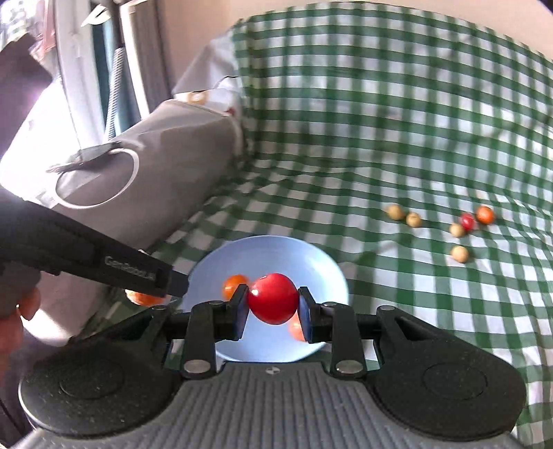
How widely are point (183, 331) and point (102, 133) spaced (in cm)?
110.0

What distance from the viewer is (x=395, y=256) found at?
1.161 feet

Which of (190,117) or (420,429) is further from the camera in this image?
(190,117)

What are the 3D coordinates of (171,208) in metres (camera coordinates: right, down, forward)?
(-0.165, -0.038, 0.394)

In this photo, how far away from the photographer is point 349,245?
380mm

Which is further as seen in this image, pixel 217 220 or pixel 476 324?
pixel 217 220

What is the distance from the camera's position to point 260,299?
0.13 metres

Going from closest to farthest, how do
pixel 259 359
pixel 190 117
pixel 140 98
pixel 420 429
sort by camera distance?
pixel 420 429 → pixel 259 359 → pixel 190 117 → pixel 140 98

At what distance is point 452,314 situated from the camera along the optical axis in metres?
0.27

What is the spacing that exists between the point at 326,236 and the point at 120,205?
306mm

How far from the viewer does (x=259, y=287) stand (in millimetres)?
130

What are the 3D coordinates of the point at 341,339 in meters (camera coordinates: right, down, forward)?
(0.020, 0.032, 0.071)

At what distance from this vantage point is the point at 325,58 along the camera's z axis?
488 millimetres

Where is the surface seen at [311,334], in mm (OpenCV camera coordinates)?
(14, 40, 94)

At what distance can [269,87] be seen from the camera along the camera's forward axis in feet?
1.85

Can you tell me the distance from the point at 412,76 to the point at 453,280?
0.44 metres

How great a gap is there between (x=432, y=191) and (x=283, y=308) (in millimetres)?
493

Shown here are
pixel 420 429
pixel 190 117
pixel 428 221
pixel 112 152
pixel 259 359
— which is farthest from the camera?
pixel 190 117

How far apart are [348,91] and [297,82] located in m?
0.12

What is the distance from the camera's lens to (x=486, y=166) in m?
0.44

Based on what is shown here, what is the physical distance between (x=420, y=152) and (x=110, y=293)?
646mm

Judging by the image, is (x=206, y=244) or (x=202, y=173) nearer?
(x=206, y=244)

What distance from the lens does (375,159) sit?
53.9 centimetres
